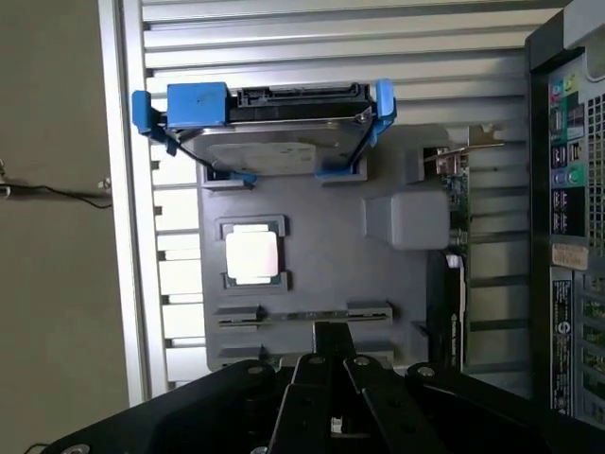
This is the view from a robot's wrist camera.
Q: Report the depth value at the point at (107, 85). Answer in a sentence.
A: In this image, the depth of the point at (107, 85) is roughly 325 mm.
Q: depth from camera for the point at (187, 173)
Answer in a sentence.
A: Measured from the camera, the point at (187, 173) is 329 mm away.
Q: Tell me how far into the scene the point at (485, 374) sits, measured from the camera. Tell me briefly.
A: The scene depth at the point at (485, 374) is 336 mm.
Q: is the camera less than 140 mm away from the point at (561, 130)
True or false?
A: false
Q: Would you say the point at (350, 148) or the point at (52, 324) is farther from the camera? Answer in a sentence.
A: Given the point at (350, 148) and the point at (52, 324), the farther one from the lens is the point at (52, 324).
